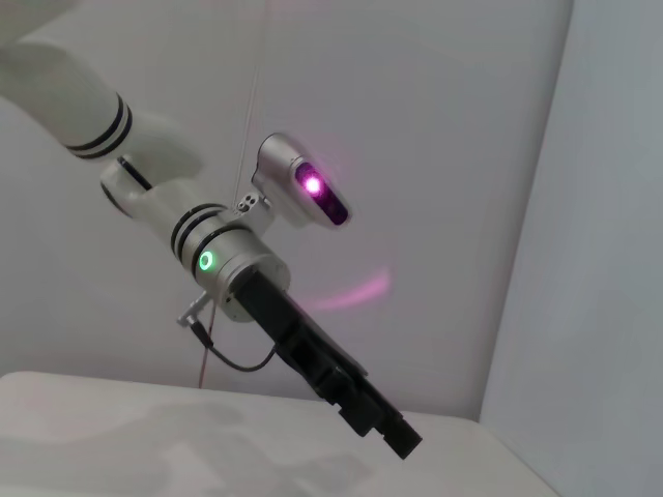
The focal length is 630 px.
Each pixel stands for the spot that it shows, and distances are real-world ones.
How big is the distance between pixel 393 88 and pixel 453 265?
0.246 m

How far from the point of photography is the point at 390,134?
787 millimetres

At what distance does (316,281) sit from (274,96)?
23.4cm

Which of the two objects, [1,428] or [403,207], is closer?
[1,428]

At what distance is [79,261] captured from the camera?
723mm

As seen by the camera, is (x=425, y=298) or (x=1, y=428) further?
(x=425, y=298)

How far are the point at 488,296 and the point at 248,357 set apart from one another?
335 mm

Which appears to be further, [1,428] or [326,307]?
[326,307]

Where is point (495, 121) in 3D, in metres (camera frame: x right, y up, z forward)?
(0.203, 0.166, 0.814)

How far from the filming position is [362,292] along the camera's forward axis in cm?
82.1

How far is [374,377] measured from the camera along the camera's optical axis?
33.35 inches

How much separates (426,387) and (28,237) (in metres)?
0.534

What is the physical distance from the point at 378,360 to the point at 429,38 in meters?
0.419

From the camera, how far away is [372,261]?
2.677 feet

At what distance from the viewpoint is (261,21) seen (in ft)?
2.384

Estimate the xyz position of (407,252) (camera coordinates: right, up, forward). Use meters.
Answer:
(0.091, -0.003, 0.824)

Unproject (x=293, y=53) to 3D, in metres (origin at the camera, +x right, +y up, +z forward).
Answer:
(-0.053, 0.232, 0.741)

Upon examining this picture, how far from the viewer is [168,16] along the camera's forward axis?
2.309ft

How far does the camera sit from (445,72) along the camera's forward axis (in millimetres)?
787

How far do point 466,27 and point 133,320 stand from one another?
54.1 cm

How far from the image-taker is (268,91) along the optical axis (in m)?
0.743
